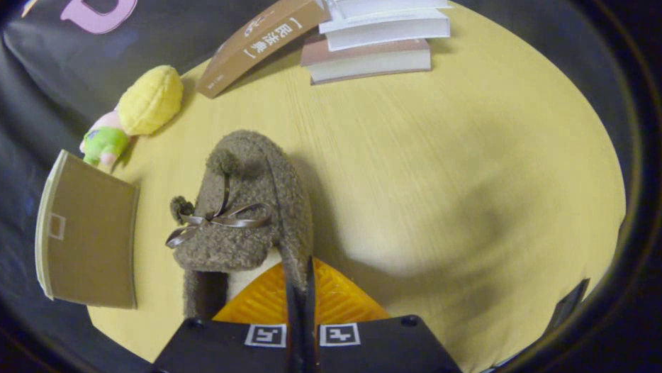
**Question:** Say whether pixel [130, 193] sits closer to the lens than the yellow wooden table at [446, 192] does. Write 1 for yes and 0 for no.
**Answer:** 0

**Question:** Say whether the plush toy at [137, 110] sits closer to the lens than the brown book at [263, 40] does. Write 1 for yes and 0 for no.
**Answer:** 0

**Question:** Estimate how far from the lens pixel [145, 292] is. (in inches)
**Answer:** 9.6in

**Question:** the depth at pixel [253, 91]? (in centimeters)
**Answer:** 32.2cm

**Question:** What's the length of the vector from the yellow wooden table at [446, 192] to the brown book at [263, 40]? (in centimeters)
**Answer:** 31.7cm

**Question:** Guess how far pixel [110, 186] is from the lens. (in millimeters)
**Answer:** 260mm

